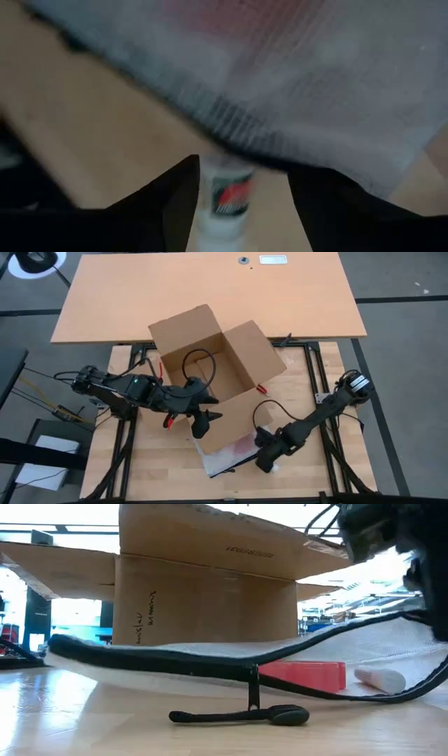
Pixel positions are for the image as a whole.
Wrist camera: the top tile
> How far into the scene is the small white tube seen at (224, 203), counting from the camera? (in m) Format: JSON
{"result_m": 0.144}
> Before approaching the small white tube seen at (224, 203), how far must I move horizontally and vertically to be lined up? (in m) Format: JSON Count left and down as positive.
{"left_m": 0.012, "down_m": 0.041}
